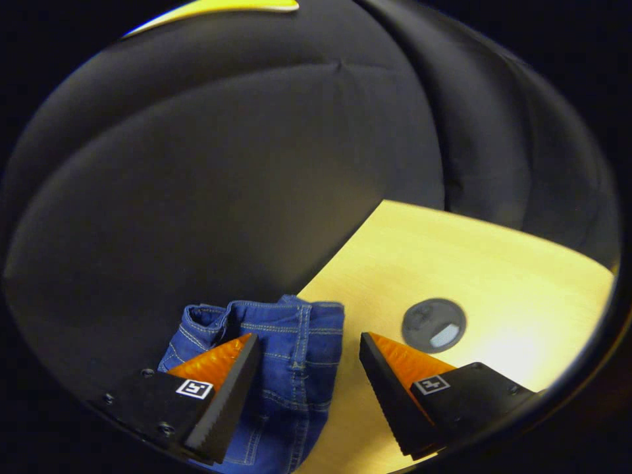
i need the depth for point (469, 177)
Point (469, 177) lies at roughly 393 millimeters from the camera.
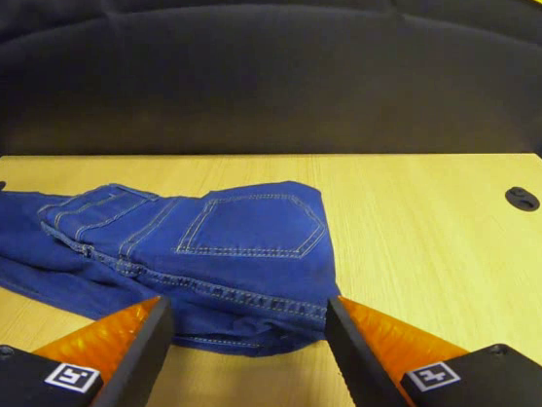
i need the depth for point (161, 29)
Point (161, 29) lies at roughly 282 millimeters from the camera.
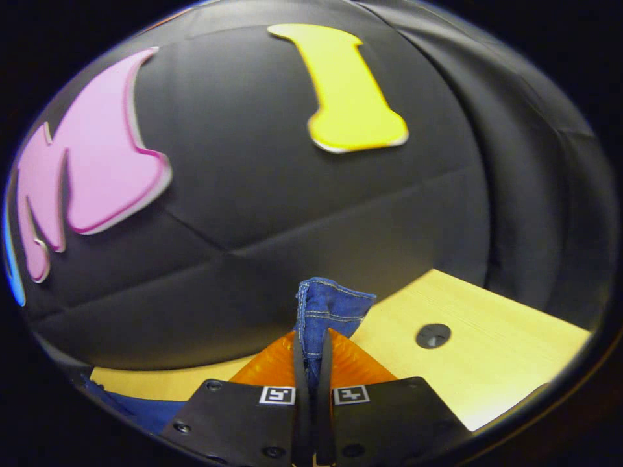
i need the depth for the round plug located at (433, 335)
The round plug located at (433, 335) lies at roughly 294 millimeters from the camera.
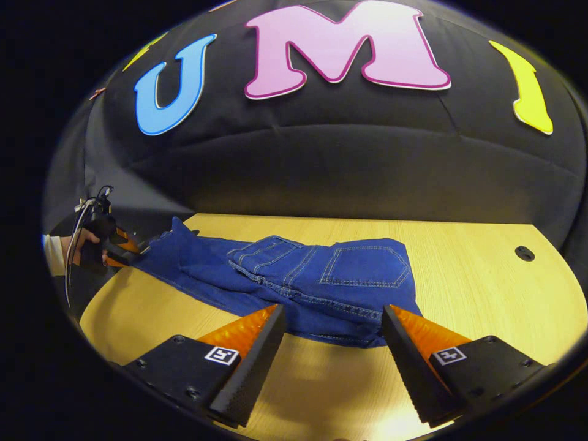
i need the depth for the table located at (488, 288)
The table located at (488, 288) lies at roughly 167 millimeters from the camera.
